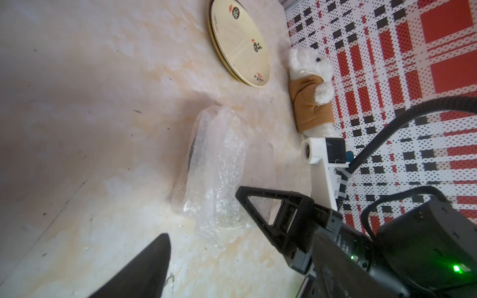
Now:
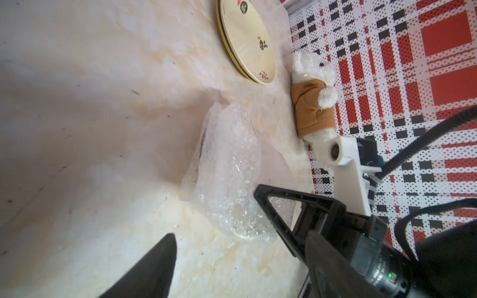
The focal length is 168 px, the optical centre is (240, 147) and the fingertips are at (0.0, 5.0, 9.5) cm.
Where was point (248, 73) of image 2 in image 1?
[242, 79]
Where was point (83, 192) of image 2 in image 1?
[100, 202]
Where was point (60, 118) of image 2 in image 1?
[77, 142]
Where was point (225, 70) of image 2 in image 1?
[220, 77]
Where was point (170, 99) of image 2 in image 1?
[169, 113]
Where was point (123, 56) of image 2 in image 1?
[124, 81]
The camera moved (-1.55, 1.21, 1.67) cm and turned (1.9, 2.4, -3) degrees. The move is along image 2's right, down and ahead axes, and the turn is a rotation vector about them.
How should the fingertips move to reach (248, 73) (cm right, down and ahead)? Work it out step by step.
In image 1: (242, 79)
Lens distortion: small
Corrected for the turn = (242, 79) rotated by (-1.9, -2.4, 3) degrees = (238, 85)
Parallax in y = 85 - 73 = 12 px
Pixels from centre = 85 - 147 = -62 px
Depth = (focal length * move down - pixels from centre * move ahead) / parallax = (168 * 1.21 - (-62) * 1.67) / 12 = (203.28 - (-103.54)) / 12 = 306.82 / 12 = 25.6 cm
Right of the camera ≈ 1.2 cm
Down from the camera ≈ -10.5 cm
Offset = (right, down, depth) - fingertips = (1.2, -10.5, 25.6) - (0.0, 5.0, 9.5) = (1.2, -15.5, 16.1) cm
If I closed now, would that point be between the fingertips? no
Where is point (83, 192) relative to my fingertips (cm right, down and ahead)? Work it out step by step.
In image 1: (100, 202)
Lens distortion: small
Corrected for the turn = (100, 202) rotated by (-1.9, -2.4, 3) degrees = (83, 202)
Parallax in y = 202 - 192 = 10 px
Pixels from centre = 202 - 147 = 55 px
Depth = (focal length * move down - pixels from centre * move ahead) / parallax = (168 * 1.21 - 55 * 1.67) / 10 = (203.28 - 91.85) / 10 = 111.43 / 10 = 11.1 cm
Right of the camera ≈ -10.5 cm
Down from the camera ≈ 2.8 cm
Offset = (right, down, depth) - fingertips = (-10.5, 2.8, 11.1) - (0.0, 5.0, 9.5) = (-10.5, -2.2, 1.6) cm
If I closed now, would that point be between the fingertips? no
